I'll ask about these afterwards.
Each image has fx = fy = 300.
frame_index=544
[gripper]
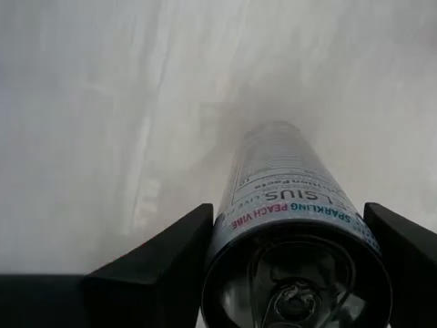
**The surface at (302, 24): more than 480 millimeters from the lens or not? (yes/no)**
no

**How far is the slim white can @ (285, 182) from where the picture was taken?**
90 millimeters

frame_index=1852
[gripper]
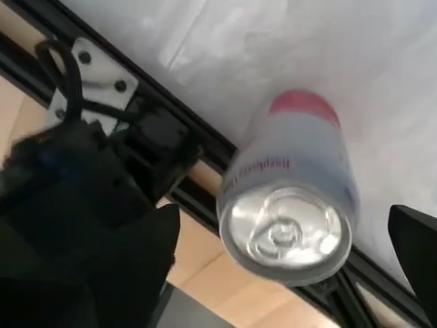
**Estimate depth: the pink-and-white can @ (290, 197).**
110 millimeters

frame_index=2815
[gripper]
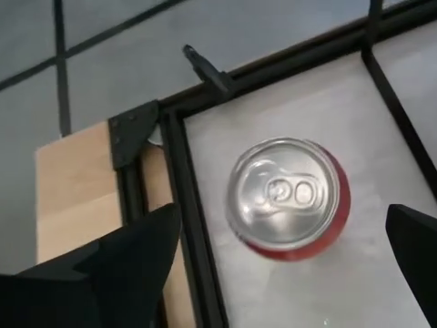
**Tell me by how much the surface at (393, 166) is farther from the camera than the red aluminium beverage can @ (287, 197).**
99 millimeters

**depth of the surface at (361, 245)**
222 millimeters

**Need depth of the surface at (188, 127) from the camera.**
311 millimeters

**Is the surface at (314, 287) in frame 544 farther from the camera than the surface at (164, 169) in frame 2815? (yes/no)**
no

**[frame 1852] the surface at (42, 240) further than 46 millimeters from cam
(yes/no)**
yes

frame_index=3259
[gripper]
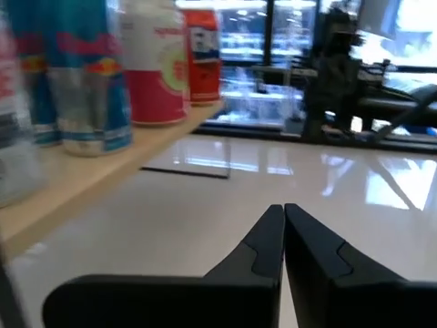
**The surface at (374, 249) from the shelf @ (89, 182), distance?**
327 millimeters

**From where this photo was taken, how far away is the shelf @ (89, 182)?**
195 millimeters

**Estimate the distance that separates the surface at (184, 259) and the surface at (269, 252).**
296 millimeters

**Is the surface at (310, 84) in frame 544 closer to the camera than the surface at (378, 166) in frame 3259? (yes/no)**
yes

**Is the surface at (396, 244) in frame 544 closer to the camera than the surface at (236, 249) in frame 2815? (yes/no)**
yes

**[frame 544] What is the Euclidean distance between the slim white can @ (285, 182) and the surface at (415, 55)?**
197 millimeters

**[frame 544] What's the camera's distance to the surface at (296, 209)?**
74 millimeters

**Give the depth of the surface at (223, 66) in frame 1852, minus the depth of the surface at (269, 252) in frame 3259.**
148 millimeters

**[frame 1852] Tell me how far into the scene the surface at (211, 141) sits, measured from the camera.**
234 millimeters

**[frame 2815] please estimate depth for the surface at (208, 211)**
276 millimeters

